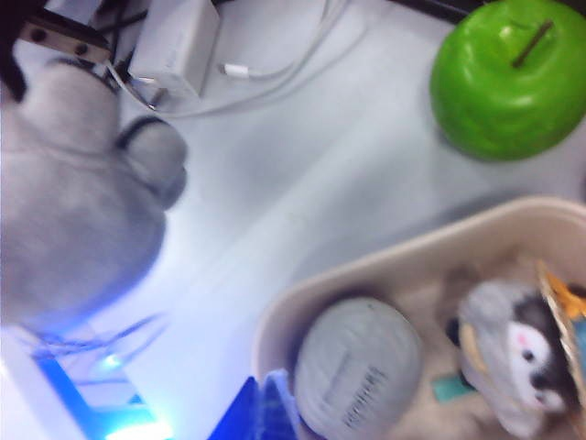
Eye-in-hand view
1. If you nudge a selection box from the light grey plush octopus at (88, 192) to the green apple on this image using arrow keys, do you press right or left?
right
2. If the green apple rolls and bumps the light grey plush octopus, does the light grey plush octopus get pushed right or left as the camera sees it?
left
3. Towing the green apple and the light grey plush octopus away from the lens together, is the green apple the trailing one?
no
4. Starting at the camera, which would the arm touch after the longer straight move, the green apple or the light grey plush octopus?
the green apple
